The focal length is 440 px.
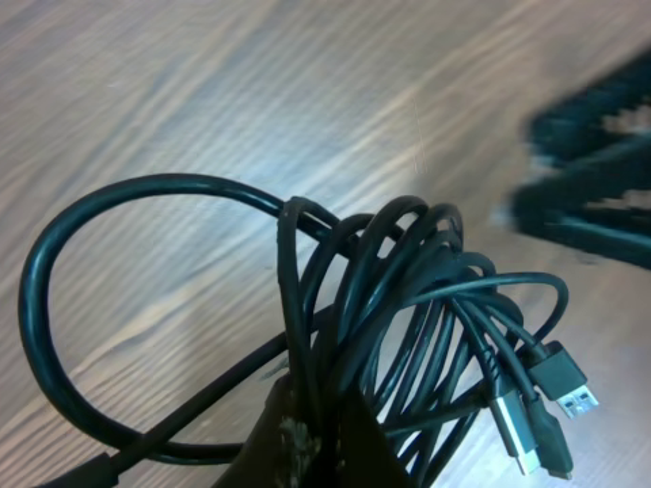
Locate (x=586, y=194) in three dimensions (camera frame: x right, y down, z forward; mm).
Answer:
(70, -13, 117)

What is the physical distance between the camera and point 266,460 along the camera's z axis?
0.061m

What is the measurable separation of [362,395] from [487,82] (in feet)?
1.038

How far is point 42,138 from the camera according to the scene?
0.974 feet

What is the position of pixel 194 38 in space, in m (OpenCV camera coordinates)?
(-0.093, -0.146, 0.313)

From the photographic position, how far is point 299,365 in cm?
8.8

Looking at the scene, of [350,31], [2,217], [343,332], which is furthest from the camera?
[350,31]

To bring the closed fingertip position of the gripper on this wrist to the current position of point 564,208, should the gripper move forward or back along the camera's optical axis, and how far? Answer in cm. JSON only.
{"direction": "forward", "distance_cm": 2.7}

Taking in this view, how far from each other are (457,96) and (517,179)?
0.253ft

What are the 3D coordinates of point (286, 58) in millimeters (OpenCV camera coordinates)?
(-28, -134, 319)

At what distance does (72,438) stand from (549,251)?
357 mm

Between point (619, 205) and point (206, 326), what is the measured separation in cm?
24.9

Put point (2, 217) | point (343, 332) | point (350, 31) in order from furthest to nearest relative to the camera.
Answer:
point (350, 31)
point (2, 217)
point (343, 332)

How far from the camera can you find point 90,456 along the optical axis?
0.285 metres

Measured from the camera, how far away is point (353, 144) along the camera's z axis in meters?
0.319

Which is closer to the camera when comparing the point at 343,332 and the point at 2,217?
the point at 343,332

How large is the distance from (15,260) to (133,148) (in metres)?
0.106

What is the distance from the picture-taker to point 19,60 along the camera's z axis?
29.9 centimetres

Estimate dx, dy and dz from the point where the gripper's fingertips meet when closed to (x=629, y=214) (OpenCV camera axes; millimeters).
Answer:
(85, -42, 26)

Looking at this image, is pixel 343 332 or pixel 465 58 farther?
pixel 465 58

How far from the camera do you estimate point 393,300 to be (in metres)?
0.104

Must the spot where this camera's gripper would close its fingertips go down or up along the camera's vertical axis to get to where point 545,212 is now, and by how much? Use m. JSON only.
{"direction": "up", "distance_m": 0.043}

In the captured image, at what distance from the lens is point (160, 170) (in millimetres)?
303

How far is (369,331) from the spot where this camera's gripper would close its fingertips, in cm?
1.8

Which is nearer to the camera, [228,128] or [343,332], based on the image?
[343,332]

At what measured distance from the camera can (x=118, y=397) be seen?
11.37 inches

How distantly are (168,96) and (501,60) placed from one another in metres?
0.250
